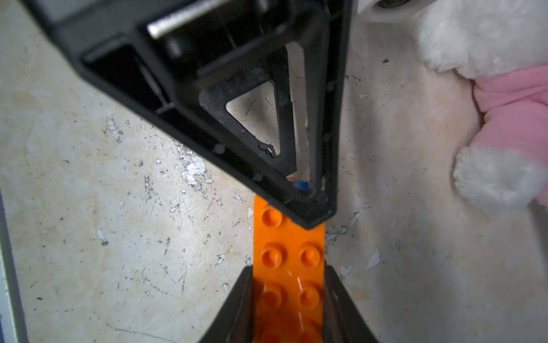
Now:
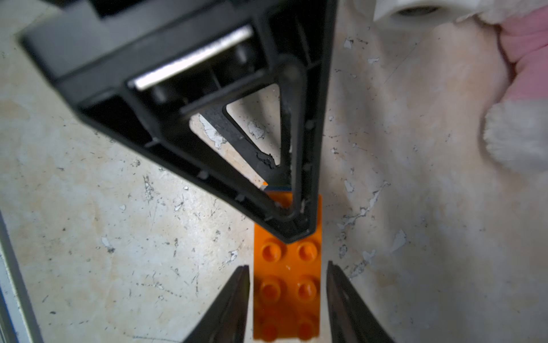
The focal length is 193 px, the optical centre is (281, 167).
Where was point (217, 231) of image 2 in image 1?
[208, 235]
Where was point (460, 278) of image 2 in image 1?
[426, 299]
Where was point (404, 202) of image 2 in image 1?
[381, 224]
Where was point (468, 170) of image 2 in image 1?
[440, 201]
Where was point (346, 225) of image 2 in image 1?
[328, 240]
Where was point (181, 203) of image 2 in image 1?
[177, 205]
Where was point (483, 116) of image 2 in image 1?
[455, 156]
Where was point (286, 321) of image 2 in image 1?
moved
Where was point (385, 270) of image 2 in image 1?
[359, 286]
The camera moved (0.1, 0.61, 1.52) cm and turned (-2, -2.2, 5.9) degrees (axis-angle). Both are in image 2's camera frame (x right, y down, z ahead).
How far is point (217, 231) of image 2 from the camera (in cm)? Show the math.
In image 1: (208, 235)
Lens distortion: small
With the camera's turn undone = (208, 235) rotated by (2, 2.2, -5.9) degrees = (224, 233)
Disparity in x = 224 - 217 = 7 px, too small to triangulate
Depth: about 15.8 cm
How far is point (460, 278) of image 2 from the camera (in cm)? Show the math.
In image 1: (426, 299)
Lens distortion: small, but non-square pixels can throw off triangulation
Depth: about 17.0 cm
